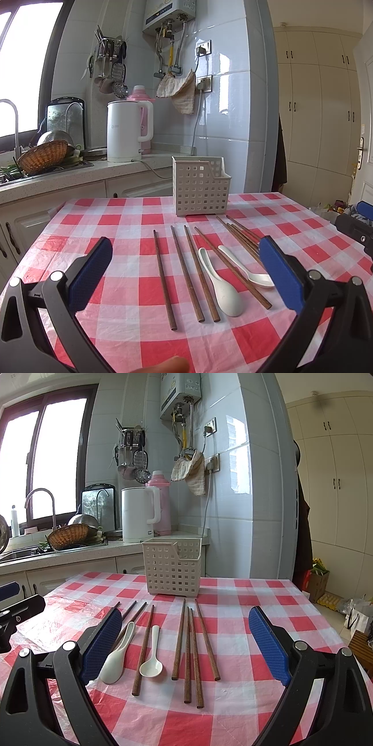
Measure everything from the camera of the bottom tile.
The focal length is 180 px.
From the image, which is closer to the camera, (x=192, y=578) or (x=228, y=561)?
(x=192, y=578)

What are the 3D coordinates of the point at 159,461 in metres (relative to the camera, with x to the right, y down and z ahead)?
(-0.177, -0.644, 1.033)

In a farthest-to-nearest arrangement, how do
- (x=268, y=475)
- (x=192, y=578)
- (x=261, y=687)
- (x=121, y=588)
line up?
(x=268, y=475)
(x=121, y=588)
(x=192, y=578)
(x=261, y=687)

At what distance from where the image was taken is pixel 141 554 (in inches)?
30.03

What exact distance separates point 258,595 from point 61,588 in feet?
2.08

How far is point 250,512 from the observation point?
0.60 m

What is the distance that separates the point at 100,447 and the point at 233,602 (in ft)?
4.25

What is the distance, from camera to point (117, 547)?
69.4 centimetres

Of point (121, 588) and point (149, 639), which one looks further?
point (121, 588)

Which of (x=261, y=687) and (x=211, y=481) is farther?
(x=211, y=481)

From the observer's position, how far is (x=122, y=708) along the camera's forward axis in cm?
15.4

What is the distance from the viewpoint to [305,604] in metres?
0.39

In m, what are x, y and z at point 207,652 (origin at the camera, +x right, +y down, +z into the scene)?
(0.035, 0.156, 0.269)

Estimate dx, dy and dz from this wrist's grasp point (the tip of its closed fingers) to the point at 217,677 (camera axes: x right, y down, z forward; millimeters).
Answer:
(44, 128, 80)

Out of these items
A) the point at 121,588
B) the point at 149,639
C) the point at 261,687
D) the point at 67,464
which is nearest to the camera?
the point at 261,687

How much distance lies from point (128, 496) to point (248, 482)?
50.1cm

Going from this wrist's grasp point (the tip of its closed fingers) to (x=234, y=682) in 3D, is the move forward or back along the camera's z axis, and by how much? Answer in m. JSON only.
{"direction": "forward", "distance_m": 0.072}

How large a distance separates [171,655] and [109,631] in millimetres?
205

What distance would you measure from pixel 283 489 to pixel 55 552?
1038mm

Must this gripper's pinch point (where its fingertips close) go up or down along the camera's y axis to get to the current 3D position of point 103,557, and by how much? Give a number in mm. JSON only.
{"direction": "up", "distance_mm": 49}

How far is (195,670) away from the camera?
0.739ft

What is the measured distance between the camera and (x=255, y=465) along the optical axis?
55.5 centimetres

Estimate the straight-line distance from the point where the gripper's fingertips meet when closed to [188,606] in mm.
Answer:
304

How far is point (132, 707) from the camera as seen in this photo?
15.8 cm

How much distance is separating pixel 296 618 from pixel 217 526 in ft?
1.84

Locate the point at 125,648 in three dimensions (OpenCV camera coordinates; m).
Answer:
(-0.105, 0.153, 0.266)

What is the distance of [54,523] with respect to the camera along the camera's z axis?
2.942 feet
